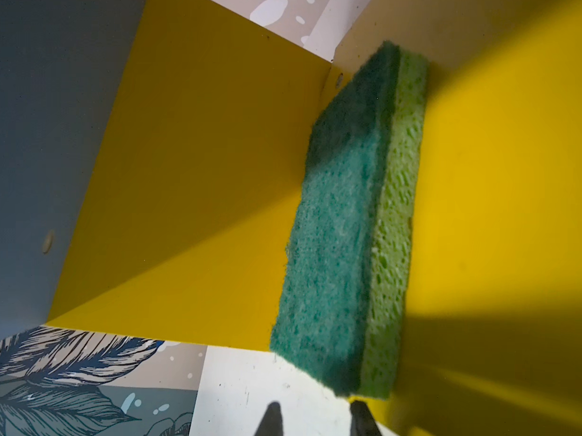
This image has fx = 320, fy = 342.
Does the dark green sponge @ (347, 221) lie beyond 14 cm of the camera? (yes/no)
no
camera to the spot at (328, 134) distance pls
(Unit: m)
0.150 m
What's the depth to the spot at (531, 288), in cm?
6.4 cm
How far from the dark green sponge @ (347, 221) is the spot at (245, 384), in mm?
227 mm
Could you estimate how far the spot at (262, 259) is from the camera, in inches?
8.0 in
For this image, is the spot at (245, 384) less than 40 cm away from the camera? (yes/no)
yes
